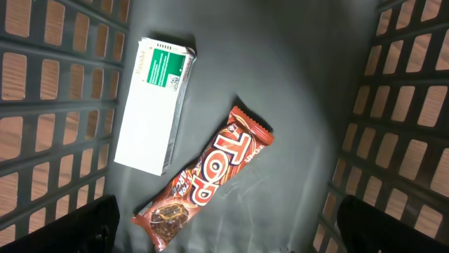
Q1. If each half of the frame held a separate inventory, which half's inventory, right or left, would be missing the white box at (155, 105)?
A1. right

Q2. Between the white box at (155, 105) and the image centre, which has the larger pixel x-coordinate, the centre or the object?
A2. the centre

